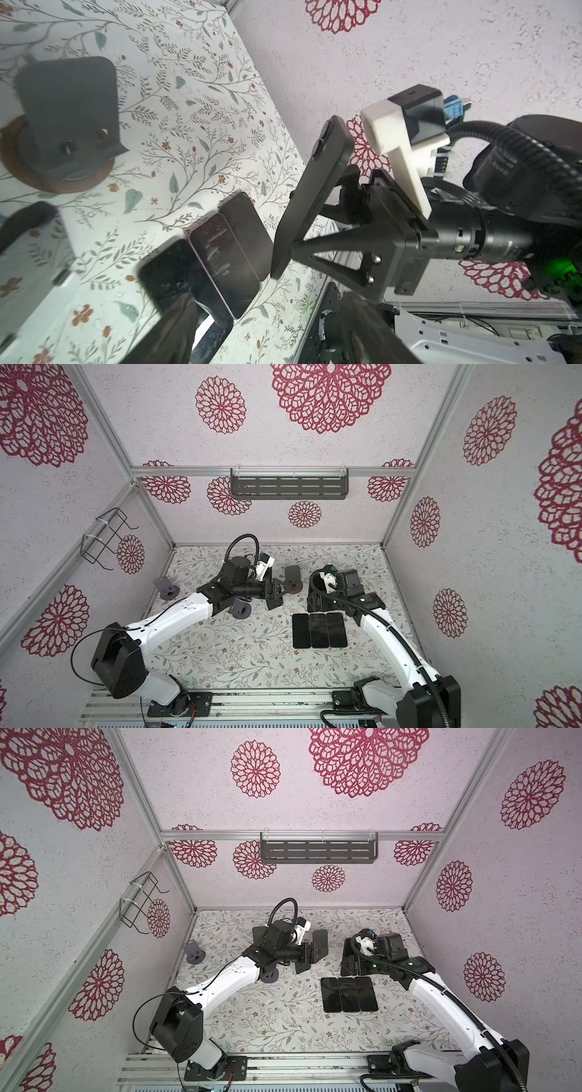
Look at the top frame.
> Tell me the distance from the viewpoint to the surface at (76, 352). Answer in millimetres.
187 mm
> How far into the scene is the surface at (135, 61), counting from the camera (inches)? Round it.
13 in
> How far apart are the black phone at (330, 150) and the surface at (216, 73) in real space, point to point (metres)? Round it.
0.41 m
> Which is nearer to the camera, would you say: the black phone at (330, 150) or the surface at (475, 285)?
the black phone at (330, 150)
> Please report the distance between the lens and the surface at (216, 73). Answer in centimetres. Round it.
46 cm
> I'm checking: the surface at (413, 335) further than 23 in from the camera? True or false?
false
